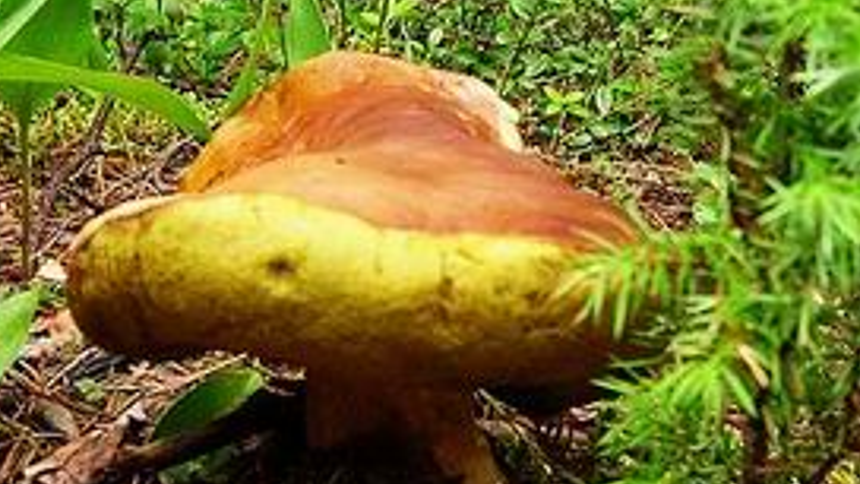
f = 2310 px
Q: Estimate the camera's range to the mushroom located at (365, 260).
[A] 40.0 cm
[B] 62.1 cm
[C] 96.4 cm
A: B
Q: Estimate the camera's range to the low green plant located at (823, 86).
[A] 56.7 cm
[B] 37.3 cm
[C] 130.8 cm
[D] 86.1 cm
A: A
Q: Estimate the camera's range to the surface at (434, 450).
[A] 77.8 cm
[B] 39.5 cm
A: A
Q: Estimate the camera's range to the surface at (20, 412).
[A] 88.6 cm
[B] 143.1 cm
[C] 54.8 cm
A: A
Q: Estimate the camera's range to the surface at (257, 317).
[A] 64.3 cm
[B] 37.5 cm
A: A
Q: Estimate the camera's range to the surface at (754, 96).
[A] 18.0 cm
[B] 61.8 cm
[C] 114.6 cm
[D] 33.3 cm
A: B
